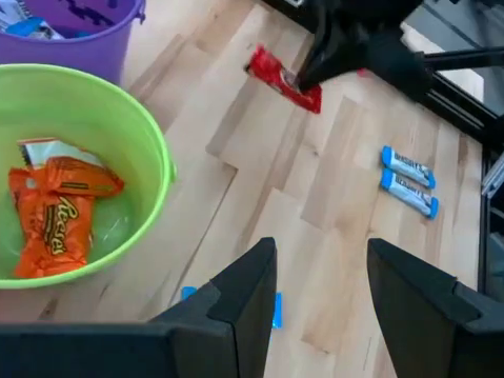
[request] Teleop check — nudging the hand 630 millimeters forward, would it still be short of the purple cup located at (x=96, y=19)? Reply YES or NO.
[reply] NO.
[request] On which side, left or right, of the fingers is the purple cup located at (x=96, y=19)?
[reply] Left for the purple cup located at (x=96, y=19).
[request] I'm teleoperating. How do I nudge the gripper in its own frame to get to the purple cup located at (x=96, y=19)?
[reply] Shift 217 millimeters left, 106 millimeters up and 297 millimeters forward.
